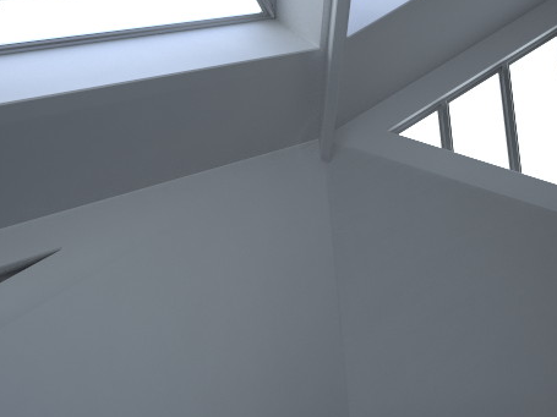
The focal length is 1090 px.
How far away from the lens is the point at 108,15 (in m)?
15.1

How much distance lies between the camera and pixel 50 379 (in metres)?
13.9

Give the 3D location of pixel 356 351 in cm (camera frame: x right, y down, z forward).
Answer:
(136, 249, 1877)

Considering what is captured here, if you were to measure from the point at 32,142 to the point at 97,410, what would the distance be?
363 centimetres

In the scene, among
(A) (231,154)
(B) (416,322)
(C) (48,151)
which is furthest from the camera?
(B) (416,322)

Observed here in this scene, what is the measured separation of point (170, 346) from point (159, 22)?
15.4 feet

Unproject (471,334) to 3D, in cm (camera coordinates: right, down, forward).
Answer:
(343, 224, 1910)

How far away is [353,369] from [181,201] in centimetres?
459

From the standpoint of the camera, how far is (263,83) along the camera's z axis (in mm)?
16937

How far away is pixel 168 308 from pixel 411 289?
205 inches

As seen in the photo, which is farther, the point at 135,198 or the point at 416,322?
the point at 416,322

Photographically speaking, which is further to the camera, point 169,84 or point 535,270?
point 535,270

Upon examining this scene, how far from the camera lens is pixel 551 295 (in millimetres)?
19431

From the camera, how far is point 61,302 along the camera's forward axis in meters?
14.3

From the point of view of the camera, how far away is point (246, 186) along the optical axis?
17598 mm

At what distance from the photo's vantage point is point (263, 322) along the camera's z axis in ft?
56.7

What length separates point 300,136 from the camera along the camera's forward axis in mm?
18799

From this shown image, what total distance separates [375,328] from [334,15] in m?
5.51

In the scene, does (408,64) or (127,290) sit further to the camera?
(408,64)

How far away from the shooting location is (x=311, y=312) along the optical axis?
719 inches

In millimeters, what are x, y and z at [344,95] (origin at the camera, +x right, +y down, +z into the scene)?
(1153, -1952, 18990)

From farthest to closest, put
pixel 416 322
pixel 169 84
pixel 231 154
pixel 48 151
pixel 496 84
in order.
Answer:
pixel 496 84
pixel 416 322
pixel 231 154
pixel 169 84
pixel 48 151

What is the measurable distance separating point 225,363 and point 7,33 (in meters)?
5.84
